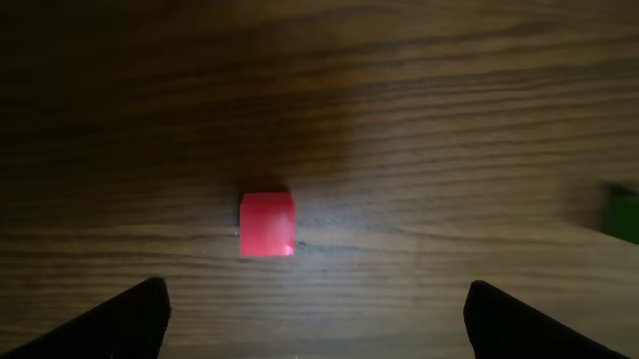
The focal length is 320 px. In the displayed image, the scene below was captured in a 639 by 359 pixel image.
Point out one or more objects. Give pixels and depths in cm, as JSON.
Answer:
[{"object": "pink-red cube", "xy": [268, 224], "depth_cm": 15.4}, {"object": "green cube", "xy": [624, 211], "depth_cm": 19.9}]

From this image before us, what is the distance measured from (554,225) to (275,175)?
0.598 feet

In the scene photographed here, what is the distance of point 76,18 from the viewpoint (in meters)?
0.153

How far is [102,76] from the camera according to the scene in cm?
15.8

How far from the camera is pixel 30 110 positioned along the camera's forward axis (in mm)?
156

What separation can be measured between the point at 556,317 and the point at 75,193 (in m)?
0.305

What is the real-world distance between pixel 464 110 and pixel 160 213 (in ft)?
0.595

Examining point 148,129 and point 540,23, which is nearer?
point 148,129

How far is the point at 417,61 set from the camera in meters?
0.180

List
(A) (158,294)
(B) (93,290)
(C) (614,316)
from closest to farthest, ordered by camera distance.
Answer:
(A) (158,294)
(B) (93,290)
(C) (614,316)

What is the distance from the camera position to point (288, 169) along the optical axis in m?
0.178

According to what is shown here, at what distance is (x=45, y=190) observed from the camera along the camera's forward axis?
0.163 meters

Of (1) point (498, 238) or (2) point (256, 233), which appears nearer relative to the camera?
(2) point (256, 233)

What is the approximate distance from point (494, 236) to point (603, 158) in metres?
0.088

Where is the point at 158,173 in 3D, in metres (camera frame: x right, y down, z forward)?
(-0.081, -0.004, 0.169)

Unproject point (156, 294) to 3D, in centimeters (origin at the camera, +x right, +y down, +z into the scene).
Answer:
(-4.6, 3.3, 9.4)

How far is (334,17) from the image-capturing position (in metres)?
0.169

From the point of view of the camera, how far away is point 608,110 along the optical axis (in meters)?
0.201
